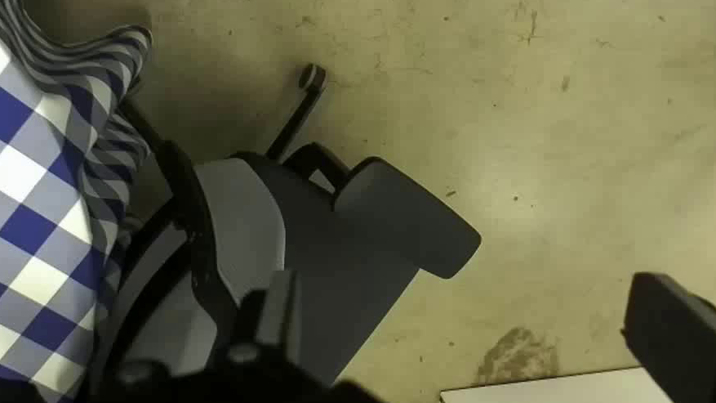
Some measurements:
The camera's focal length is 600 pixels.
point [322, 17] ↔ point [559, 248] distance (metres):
0.89
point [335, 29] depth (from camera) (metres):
1.23
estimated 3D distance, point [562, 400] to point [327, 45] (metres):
1.25
